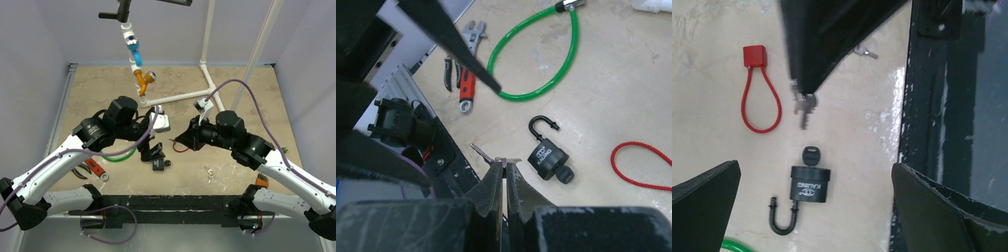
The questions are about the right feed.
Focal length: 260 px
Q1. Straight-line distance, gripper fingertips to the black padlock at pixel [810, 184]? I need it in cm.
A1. 22.1cm away.

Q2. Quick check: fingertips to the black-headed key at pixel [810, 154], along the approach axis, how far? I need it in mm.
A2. 138mm in the pointing direction.

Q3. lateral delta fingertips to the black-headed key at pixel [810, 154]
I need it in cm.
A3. 1.7cm to the left to line up with the black-headed key at pixel [810, 154].

